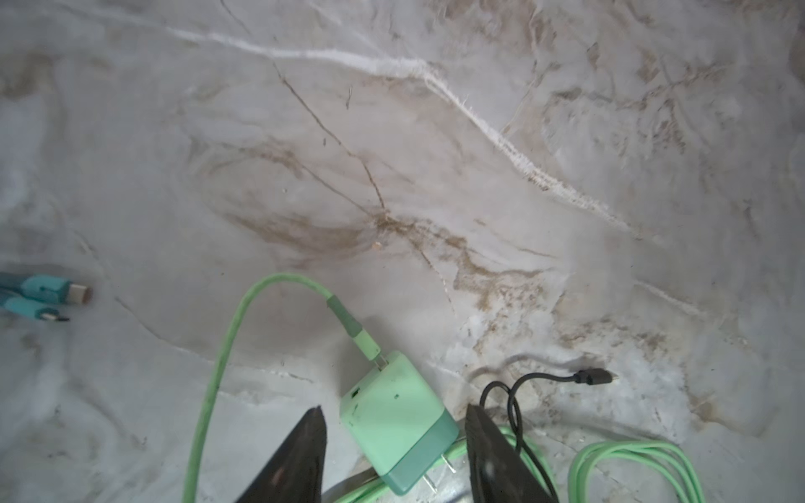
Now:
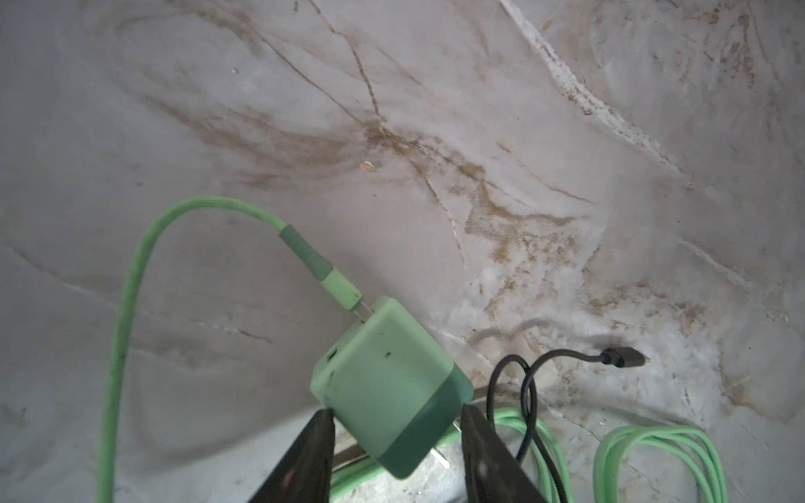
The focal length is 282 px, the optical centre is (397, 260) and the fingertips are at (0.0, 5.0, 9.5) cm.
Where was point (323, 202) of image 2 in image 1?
[347, 275]
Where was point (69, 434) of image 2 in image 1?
[174, 456]
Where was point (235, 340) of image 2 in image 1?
[286, 381]
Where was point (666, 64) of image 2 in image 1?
[606, 145]
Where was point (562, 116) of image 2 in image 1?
[524, 193]
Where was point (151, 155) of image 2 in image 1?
[230, 252]
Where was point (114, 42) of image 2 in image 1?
[207, 181]
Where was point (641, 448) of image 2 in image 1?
[620, 461]
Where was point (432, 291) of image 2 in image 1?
[431, 336]
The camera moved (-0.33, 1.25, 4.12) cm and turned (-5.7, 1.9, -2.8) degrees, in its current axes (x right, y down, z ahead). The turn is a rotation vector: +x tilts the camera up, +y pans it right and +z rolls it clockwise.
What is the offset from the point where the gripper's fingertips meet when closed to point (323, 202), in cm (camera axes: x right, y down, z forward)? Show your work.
Same point in image 1: (347, 275)
Lens distortion: small, but non-square pixels can throw off triangulation
Depth by eye ≈ 11.3 cm
Right of the camera = (x − centre x) × depth ÷ focal length = (323 − 397) × 11.3 ÷ 282 = -3.0 cm
Down from the camera = (y − centre y) × depth ÷ focal length = (202 − 260) × 11.3 ÷ 282 = -2.3 cm
Offset = (right, down, depth) − fingertips = (-3.0, -2.3, 11.3) − (0.0, 5.0, 9.5) = (-3.0, -7.3, 1.8) cm
Between the fingers? no
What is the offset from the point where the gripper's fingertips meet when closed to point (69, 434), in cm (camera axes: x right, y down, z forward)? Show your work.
Same point in image 1: (174, 456)
Lens distortion: small
Corrected for the turn = (174, 456) rotated by (5.7, -1.9, 2.8) degrees = (164, 411)
Shift in x = 164 − 69 = 95 px
Pixels from centre = 164 − 397 = -233 px
Depth = (focal length × move right − pixels from centre × move ahead) ÷ shift = (282 × (-0.33) − (-233) × 4.12) ÷ 95 = (-93.06 − (-959.96)) ÷ 95 = 866.9 ÷ 95 = 9.1 cm
Right of the camera ≈ -10.7 cm
Down from the camera ≈ 5.3 cm
Offset = (right, down, depth) − fingertips = (-10.7, 5.3, 9.1) − (0.0, 5.0, 9.5) = (-10.7, 0.3, -0.4) cm
Between the fingers? no
